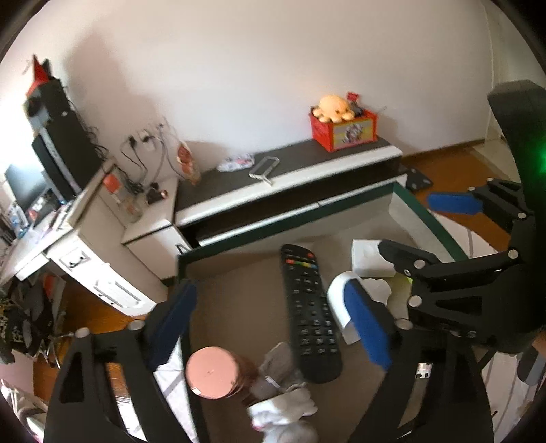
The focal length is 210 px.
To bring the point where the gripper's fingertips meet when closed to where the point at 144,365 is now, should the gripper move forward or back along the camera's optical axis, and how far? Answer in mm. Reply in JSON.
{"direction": "back", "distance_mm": 81}

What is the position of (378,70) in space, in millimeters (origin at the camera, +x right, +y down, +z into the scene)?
(678, -944, 896)

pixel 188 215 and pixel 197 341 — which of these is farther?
pixel 188 215

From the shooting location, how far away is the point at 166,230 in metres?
0.838

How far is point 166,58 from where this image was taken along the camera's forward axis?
65.5 centimetres

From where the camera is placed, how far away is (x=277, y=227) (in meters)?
0.225

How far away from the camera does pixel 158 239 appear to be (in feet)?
2.812

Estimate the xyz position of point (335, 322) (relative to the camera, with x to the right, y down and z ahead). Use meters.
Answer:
(0.061, 0.089, 0.169)

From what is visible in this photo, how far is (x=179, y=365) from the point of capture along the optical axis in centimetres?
17.7

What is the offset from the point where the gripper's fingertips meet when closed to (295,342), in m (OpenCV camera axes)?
(0.024, 0.070, 0.034)

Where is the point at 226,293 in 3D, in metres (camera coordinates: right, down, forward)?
(-0.047, 0.079, 0.228)

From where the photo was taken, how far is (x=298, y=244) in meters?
0.244

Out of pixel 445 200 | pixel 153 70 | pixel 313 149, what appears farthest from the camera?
pixel 313 149

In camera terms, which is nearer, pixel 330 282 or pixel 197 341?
pixel 197 341

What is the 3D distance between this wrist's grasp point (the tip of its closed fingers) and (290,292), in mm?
80

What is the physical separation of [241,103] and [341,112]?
19.23 inches

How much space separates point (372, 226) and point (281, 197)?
0.709 m

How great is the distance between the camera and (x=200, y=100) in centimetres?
85.2

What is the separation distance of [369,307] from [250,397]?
0.474ft

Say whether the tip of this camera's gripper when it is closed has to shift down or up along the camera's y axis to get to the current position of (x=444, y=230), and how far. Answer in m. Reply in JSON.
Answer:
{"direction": "up", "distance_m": 0.028}

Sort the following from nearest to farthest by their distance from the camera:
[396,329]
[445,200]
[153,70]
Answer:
[396,329], [445,200], [153,70]

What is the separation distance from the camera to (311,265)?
0.726ft

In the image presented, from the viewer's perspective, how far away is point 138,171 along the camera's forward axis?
3.181ft

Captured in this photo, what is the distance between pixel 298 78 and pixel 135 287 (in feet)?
4.290

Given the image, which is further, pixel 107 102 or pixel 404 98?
pixel 404 98

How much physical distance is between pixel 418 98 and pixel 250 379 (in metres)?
1.811

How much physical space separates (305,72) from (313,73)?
4.8cm
